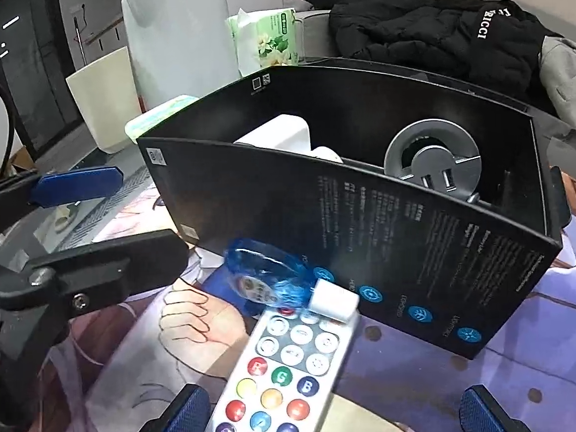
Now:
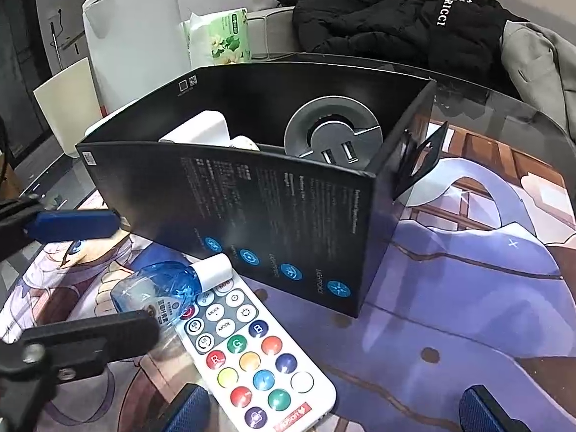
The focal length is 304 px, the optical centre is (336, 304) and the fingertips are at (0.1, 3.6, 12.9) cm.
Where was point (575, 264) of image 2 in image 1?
out of view
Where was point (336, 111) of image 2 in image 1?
[435, 134]
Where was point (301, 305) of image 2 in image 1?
[418, 345]
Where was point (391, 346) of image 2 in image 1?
[504, 388]
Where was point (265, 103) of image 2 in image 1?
[352, 114]
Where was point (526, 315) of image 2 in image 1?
out of view
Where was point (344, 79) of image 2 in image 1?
[445, 102]
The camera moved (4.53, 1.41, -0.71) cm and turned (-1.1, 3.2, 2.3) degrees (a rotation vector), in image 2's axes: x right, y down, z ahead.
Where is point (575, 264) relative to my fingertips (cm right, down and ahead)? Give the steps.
In image 1: out of view, so can't triangulate
Depth by eye: about 15.8 cm
Right of the camera: about 16.3 cm
Down from the camera: about -2.7 cm
From the fingertips = (right, down, depth) - fingertips = (16.3, -2.7, 15.8) - (0.1, 3.6, 12.9) = (16.2, -6.3, 2.9) cm
Between the fingers? no
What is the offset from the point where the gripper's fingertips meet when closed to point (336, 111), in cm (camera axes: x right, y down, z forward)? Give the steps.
In image 1: (435, 134)
Lens distortion: too large to triangulate
Depth by eye: about 15.1 cm
Right of the camera: about 0.0 cm
Down from the camera: about -11.2 cm
From the fingertips = (right, down, depth) - fingertips = (0.0, -11.2, 15.1) - (0.1, 3.6, 12.9) = (-0.1, -14.8, 2.2) cm
Between the fingers? no
